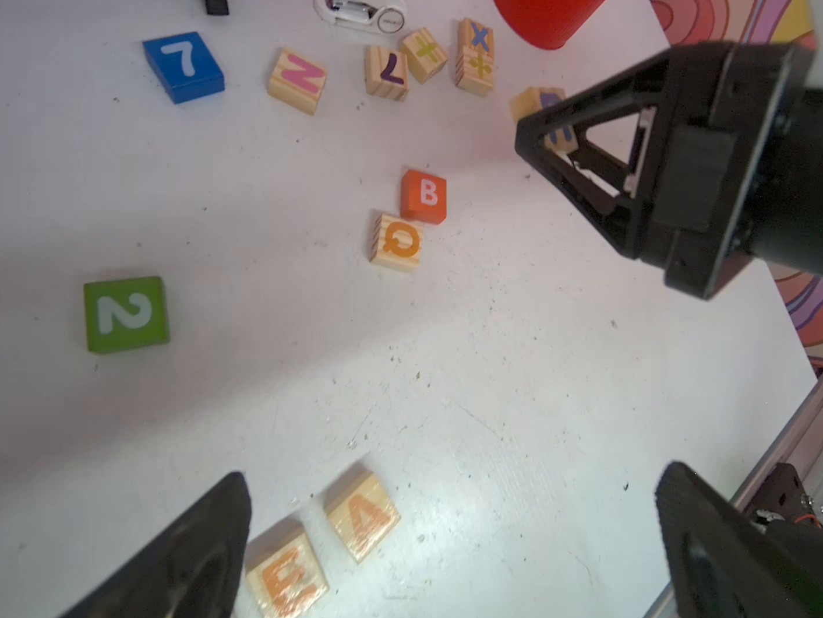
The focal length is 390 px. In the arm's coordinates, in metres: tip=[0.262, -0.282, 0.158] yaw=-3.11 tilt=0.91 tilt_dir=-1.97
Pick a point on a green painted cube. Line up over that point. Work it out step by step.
Green painted cube: at (124, 305)
Going straight down, the gripper lands at: (313, 452)
Offset right in the image ≈ -0.095 m
Offset up in the image ≈ 0.063 m
Image right, in the arm's axes = (cos(yaw), sin(yaw)) = (cos(-3.11), sin(-3.11)) = (-1.000, -0.032)
Image up, in the arm's axes = (-sin(yaw), cos(yaw)) = (0.032, -1.000)
Move = offset right × image right + offset up × image up = -0.095 × (-1.000, -0.032) + 0.063 × (0.032, -1.000) = (0.097, -0.060) m
Goal = tip + move = (0.262, -0.282) + (0.097, -0.060) = (0.359, -0.342) m
Length of the move = √(0.097² + (-0.060)²) = 0.114 m
Lined up before moving (within 0.02 m)? 0.114 ≥ 0.02, so no
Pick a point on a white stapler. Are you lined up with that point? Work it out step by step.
White stapler: at (357, 1)
Going straight down, the gripper lands at: (313, 452)
Offset right in the image ≈ -0.002 m
Offset up in the image ≈ 0.286 m
Image right, in the arm's axes = (cos(yaw), sin(yaw)) = (cos(-3.11), sin(-3.11)) = (-1.000, -0.032)
Image up, in the arm's axes = (-sin(yaw), cos(yaw)) = (0.032, -1.000)
Move = offset right × image right + offset up × image up = -0.002 × (-1.000, -0.032) + 0.286 × (0.032, -1.000) = (0.011, -0.286) m
Goal = tip + move = (0.262, -0.282) + (0.011, -0.286) = (0.273, -0.568) m
Length of the move = √(0.011² + (-0.286)²) = 0.286 m
Lined up (within 0.02 m)? 0.286 ≥ 0.02, so no
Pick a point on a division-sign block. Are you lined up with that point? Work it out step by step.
Division-sign block: at (299, 77)
Going straight down, the gripper lands at: (313, 452)
Offset right in the image ≈ -0.033 m
Offset up in the image ≈ 0.211 m
Image right, in the arm's axes = (cos(yaw), sin(yaw)) = (cos(-3.11), sin(-3.11)) = (-1.000, -0.032)
Image up, in the arm's axes = (-sin(yaw), cos(yaw)) = (0.032, -1.000)
Move = offset right × image right + offset up × image up = -0.033 × (-1.000, -0.032) + 0.211 × (0.032, -1.000) = (0.040, -0.210) m
Goal = tip + move = (0.262, -0.282) + (0.040, -0.210) = (0.302, -0.492) m
Length of the move = √(0.040² + (-0.210)²) = 0.214 m
Lined up (within 0.02 m)? 0.214 ≥ 0.02, so no
